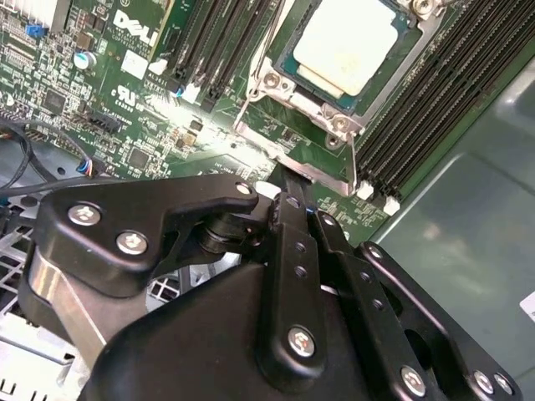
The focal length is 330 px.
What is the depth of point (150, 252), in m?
0.07
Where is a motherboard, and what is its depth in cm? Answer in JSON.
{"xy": [348, 92], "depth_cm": 18.3}
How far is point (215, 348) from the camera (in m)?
0.06
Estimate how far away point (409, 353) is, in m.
0.07
